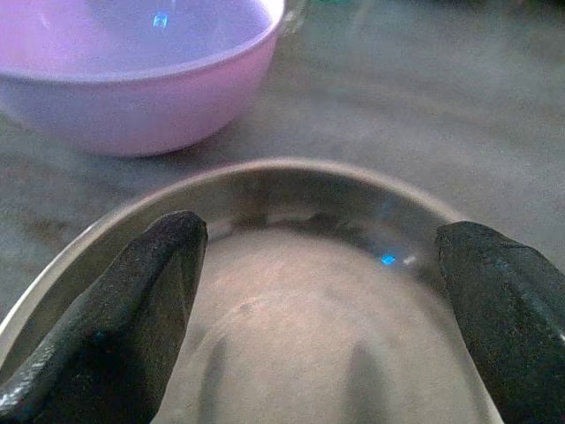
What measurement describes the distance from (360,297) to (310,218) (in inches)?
1.44

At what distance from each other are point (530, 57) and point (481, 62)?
0.046 m

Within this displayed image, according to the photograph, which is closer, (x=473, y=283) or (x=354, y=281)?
(x=473, y=283)

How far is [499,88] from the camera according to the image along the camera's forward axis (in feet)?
0.803

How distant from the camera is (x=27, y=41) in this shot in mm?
180

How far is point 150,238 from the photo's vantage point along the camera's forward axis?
0.248ft

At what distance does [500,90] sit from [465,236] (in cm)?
21.1

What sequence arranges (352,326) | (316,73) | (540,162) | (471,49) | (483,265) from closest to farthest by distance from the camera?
(483,265), (352,326), (540,162), (316,73), (471,49)

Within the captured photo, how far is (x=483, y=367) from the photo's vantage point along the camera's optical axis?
7.4cm

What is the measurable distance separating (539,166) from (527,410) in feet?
0.578

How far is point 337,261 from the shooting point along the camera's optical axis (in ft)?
0.463

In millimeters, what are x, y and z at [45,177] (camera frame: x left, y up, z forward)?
(108, 14, 164)

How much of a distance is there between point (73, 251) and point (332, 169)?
97mm

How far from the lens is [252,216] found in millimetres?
144

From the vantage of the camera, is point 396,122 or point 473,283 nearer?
point 473,283

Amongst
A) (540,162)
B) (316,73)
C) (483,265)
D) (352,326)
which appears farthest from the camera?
(316,73)

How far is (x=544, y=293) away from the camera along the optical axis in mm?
61

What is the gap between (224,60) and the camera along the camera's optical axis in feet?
0.434

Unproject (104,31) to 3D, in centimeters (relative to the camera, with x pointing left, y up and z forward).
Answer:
(10.1, 10.1, 20.4)

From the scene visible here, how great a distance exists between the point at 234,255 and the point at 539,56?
0.299 meters

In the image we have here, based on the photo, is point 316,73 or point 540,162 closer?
point 540,162

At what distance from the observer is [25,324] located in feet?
0.329

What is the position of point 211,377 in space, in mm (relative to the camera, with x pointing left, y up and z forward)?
(22, -54, 112)
